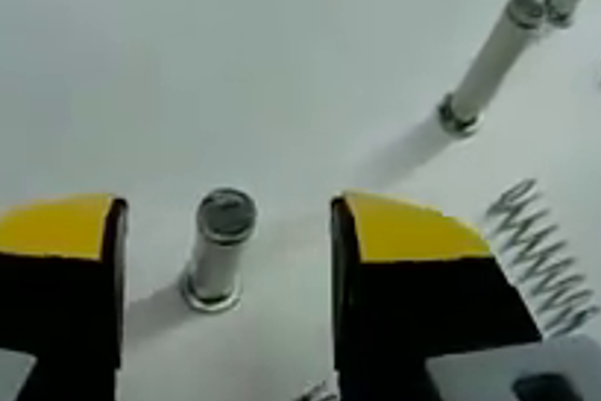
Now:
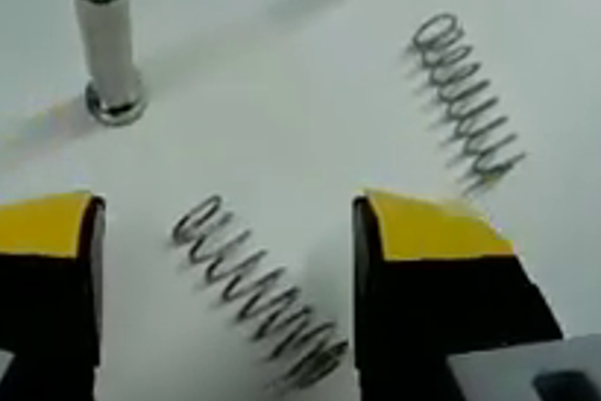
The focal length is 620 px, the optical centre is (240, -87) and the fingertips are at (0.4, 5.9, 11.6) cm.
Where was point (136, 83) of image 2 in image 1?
[232, 277]
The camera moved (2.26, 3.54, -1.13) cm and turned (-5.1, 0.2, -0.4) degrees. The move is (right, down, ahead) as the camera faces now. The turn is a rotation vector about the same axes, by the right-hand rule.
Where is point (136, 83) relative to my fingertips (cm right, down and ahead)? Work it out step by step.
Same point in image 1: (232, 277)
Lens distortion: too large to triangulate
Estimated depth: about 15.3 cm
Right of the camera: about -2.7 cm
Down from the camera: about 4.4 cm
Offset = (right, down, depth) - fingertips = (-2.7, 4.4, 15.3) - (0.4, 5.9, 11.6) = (-3.1, -1.5, 3.7) cm
If I closed now, would that point be between the fingertips? no
